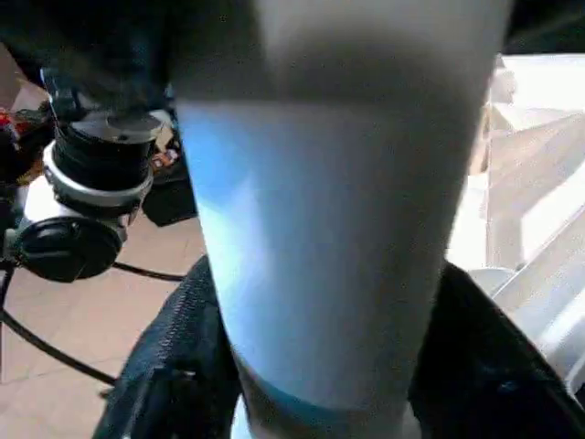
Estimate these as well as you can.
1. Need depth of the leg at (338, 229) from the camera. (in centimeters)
4.7 cm
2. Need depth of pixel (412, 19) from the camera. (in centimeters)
3.5 cm
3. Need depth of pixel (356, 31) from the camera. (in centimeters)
3.5 cm
